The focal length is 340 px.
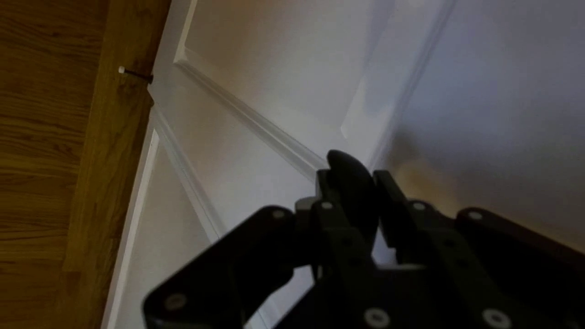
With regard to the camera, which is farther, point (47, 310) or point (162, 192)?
point (47, 310)

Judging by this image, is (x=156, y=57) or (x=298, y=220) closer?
(x=298, y=220)

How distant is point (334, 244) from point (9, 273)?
51.98 inches

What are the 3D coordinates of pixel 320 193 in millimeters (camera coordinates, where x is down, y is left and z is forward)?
(12, -11, 146)

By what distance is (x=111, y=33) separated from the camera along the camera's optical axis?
36.71 inches

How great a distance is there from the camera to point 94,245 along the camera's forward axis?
3.728 ft

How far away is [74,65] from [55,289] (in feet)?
2.447

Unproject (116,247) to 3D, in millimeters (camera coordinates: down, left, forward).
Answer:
(290, 628, 1182)

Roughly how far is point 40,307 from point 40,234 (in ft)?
0.932

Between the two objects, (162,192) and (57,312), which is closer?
(162,192)

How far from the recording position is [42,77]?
885 millimetres

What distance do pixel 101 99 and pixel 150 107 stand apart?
136 millimetres

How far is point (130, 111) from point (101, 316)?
2.611 feet

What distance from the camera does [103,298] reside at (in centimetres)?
123.2

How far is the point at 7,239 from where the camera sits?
0.988 m

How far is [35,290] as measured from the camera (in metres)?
1.089

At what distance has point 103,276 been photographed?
1198 millimetres

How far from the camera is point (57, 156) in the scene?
0.974 metres

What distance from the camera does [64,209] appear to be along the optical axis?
3.410ft

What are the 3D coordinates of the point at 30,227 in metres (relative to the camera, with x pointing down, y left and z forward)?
(0.187, 0.791, 1.007)

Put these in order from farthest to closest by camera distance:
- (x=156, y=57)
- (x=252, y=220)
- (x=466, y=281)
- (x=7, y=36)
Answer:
1. (x=156, y=57)
2. (x=7, y=36)
3. (x=252, y=220)
4. (x=466, y=281)

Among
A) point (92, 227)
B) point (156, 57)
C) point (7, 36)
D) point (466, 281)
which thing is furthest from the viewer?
point (92, 227)

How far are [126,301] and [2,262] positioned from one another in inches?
14.67
